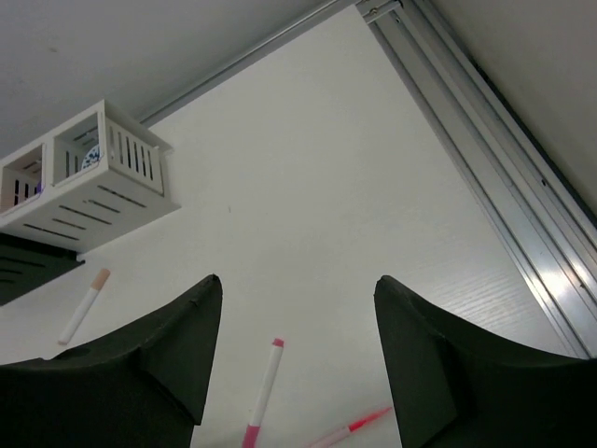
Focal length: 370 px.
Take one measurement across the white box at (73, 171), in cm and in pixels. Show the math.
Actual size ≈ 16.9 cm
Edge pixels: (52, 128), (108, 241)
Size in the image = √((108 − 52)² + (241 − 128)²) = 126 px
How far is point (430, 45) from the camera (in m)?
0.467
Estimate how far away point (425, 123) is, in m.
0.426
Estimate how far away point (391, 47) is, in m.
0.486
